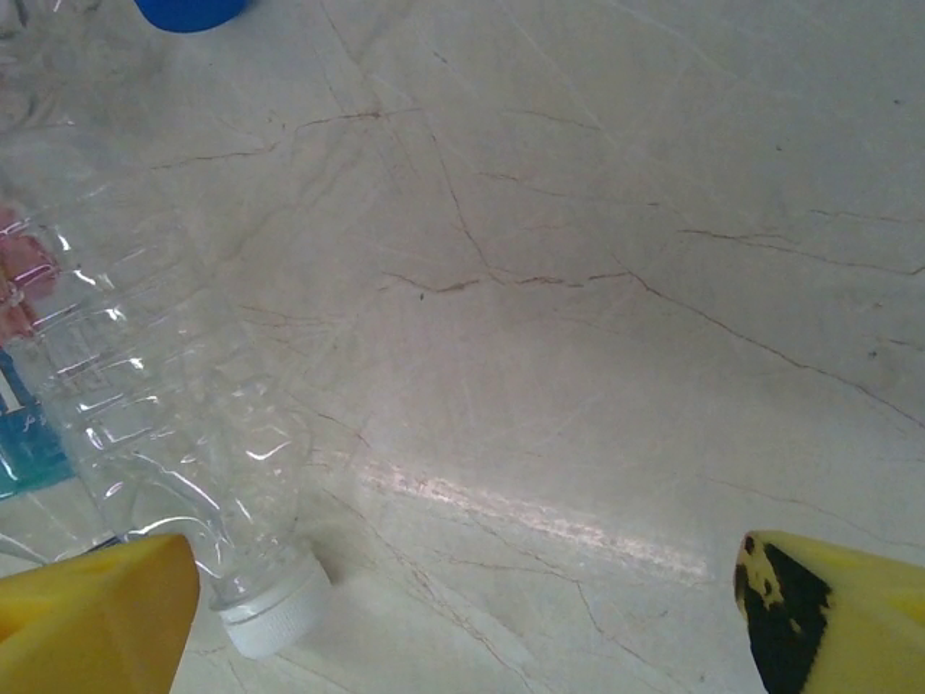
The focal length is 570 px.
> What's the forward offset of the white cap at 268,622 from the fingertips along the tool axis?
approximately 0.042 m
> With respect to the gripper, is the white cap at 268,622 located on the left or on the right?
left
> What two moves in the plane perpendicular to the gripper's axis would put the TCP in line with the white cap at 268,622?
left: 0.055 m and down: 0.069 m
